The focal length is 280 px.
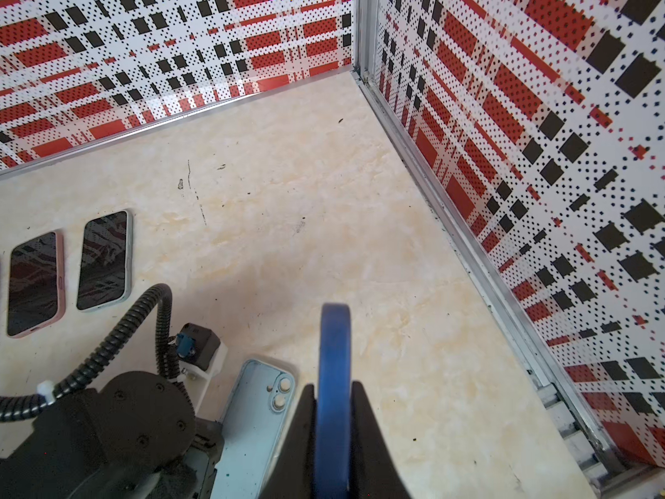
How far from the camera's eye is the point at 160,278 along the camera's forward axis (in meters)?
0.415

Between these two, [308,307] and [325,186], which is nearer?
[308,307]

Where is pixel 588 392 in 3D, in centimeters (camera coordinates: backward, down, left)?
(-35.1, 16.4, -31.2)

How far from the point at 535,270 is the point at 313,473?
40.4 centimetres

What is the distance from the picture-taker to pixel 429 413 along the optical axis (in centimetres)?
32.5

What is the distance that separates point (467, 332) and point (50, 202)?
2.313 feet

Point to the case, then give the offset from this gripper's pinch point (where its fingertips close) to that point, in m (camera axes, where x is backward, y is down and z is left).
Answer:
(256, 415), offset (-0.236, 0.134, 0.088)

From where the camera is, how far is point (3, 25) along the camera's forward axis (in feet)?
1.322

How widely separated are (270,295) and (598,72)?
1.307 feet

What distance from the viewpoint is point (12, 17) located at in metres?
0.400

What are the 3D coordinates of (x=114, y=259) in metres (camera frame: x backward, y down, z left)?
(-0.420, 0.014, 0.333)

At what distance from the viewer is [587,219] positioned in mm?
281

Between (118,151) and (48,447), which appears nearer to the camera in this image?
(48,447)

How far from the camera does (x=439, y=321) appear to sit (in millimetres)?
365

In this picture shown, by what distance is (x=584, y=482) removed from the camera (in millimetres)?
293

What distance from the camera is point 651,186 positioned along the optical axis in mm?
224

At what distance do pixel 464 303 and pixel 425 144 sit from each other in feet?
0.943

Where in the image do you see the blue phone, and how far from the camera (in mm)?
(334,345), 67 mm

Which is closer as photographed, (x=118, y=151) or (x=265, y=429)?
(x=265, y=429)
